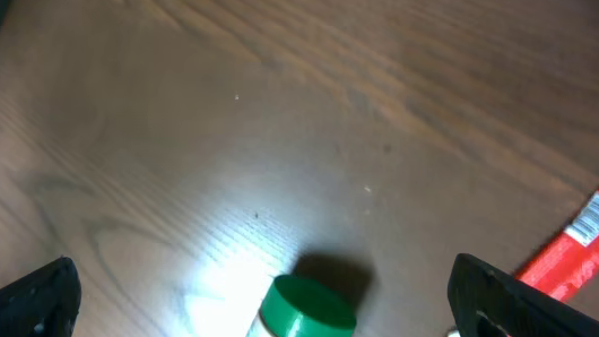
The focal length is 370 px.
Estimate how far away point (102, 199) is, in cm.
36.5
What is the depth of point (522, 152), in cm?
25.8
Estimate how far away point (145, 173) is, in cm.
35.1
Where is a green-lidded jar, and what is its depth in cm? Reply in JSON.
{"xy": [304, 322], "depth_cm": 23.5}
